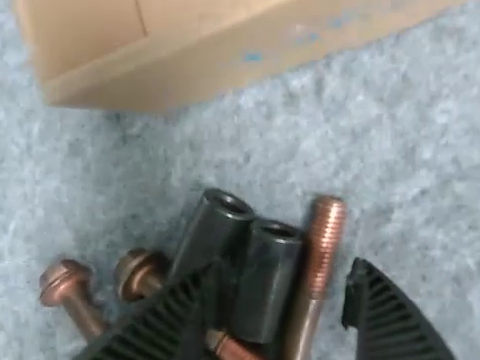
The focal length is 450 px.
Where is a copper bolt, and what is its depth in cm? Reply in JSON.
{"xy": [63, 282], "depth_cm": 16.9}
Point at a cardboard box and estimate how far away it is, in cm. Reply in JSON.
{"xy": [130, 29], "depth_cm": 14.8}
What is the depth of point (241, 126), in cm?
14.6
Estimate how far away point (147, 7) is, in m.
0.154
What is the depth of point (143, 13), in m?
0.155
